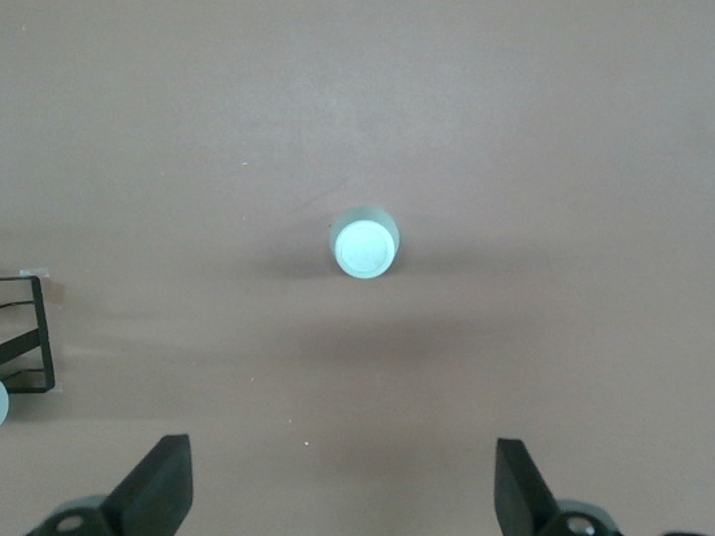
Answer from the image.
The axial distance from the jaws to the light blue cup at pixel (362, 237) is 0.328 m.
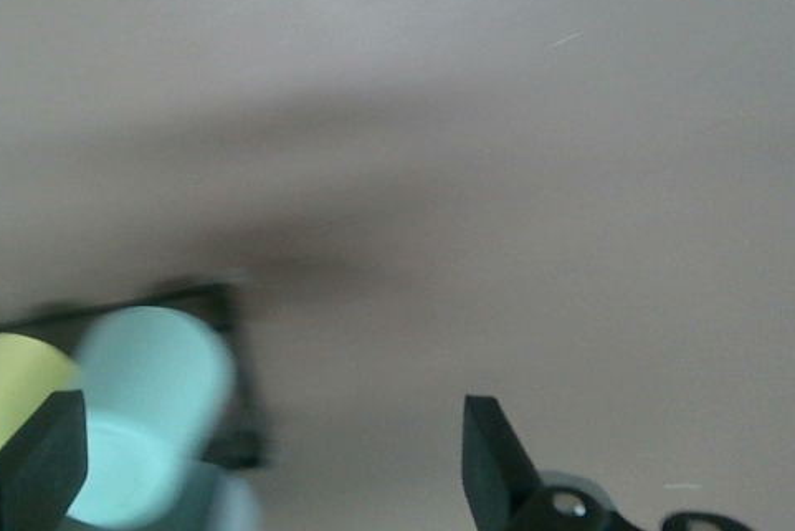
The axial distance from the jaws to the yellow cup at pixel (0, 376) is 0.148 m.
